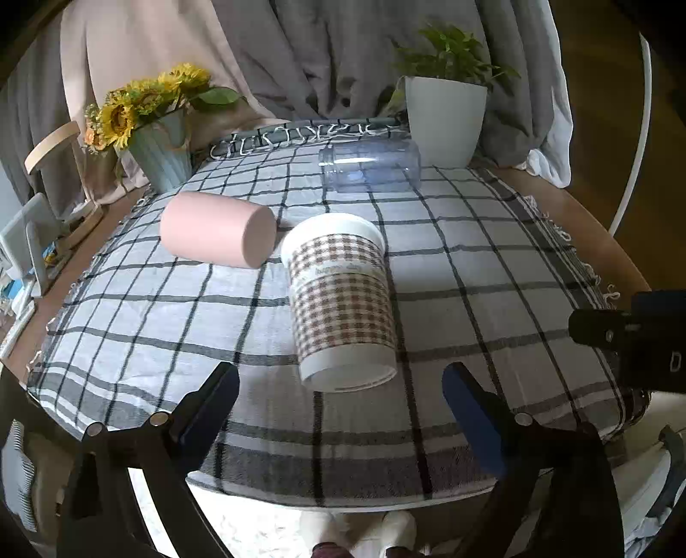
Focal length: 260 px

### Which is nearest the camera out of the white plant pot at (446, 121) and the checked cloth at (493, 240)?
The checked cloth is in front.

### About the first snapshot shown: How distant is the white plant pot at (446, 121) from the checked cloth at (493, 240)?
Just about 22.1 centimetres.

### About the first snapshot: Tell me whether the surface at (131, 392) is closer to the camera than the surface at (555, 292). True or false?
True.

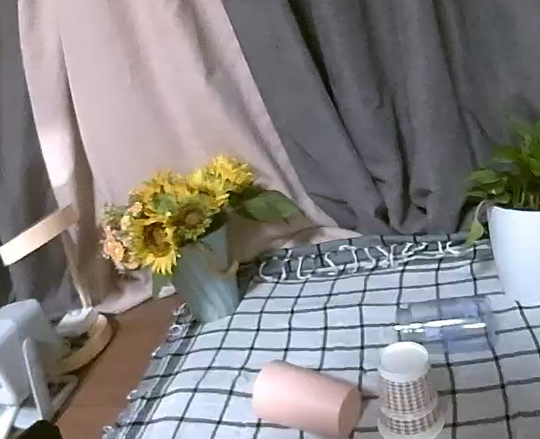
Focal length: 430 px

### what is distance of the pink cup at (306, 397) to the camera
Depth: 42.1 centimetres.

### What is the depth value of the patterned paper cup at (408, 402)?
Around 36.3 centimetres.

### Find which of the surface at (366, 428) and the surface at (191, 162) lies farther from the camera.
That would be the surface at (191, 162).

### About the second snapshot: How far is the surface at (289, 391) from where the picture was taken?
That's 43.2 centimetres.

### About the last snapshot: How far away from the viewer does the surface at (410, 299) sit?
Approximately 64.3 centimetres.

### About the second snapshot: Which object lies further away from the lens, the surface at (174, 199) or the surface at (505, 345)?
The surface at (174, 199) is further away.

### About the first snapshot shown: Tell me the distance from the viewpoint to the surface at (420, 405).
14.0 centimetres or so.

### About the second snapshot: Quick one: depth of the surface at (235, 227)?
Estimated at 82.9 centimetres.

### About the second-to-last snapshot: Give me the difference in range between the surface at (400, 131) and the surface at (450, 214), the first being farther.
That's about 20.7 centimetres.

